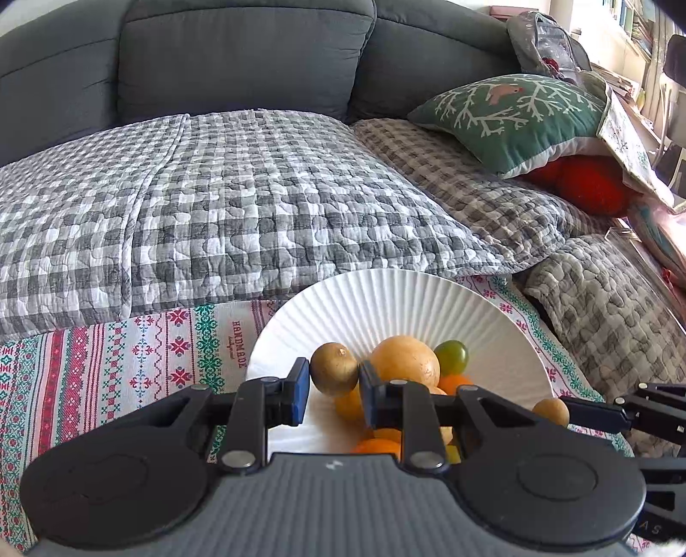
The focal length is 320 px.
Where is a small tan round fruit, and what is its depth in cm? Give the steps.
Pixel: (332, 362)
Endpoints: (333, 342), (333, 395)
Span in pixels = 395 - 342 = 53 px
True span: about 2.6 cm
Depth = focal length * true span / span in pixels = 320 * 2.6 / 53 = 15.7 cm
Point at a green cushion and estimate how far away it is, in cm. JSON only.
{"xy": [515, 122], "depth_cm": 36.0}
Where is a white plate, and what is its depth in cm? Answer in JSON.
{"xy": [356, 310], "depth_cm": 24.5}
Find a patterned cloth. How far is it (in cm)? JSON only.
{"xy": [65, 384], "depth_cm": 18.3}
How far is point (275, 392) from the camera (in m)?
0.110
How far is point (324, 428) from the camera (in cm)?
18.4
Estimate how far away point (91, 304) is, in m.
0.216
